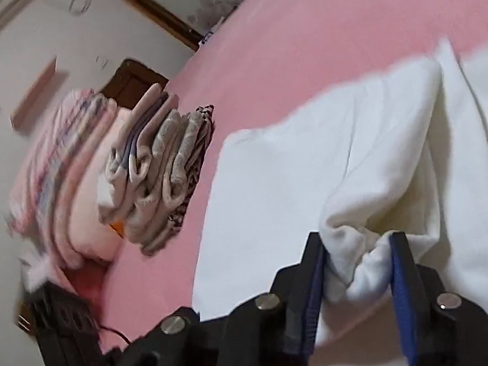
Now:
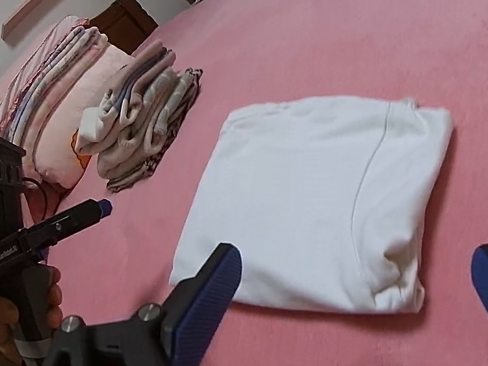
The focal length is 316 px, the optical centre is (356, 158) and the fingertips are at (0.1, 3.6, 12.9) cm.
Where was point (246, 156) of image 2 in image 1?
[261, 175]
